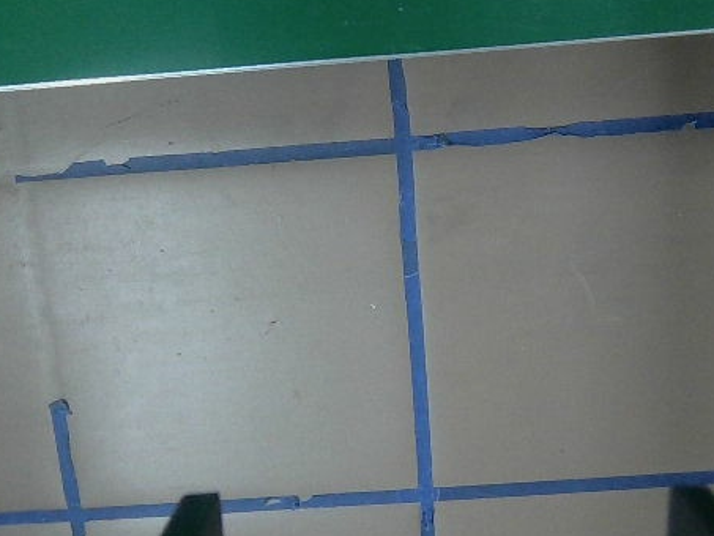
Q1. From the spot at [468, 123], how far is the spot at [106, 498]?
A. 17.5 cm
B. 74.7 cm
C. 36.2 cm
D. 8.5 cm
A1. C

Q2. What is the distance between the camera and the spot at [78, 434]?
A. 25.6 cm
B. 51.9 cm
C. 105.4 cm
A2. B

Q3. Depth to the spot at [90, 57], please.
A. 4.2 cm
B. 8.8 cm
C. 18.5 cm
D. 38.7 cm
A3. D

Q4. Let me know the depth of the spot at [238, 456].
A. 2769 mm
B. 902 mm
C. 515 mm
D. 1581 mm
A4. C

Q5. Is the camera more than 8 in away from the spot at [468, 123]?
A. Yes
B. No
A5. A

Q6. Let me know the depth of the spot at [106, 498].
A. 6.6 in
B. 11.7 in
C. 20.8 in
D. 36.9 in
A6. C

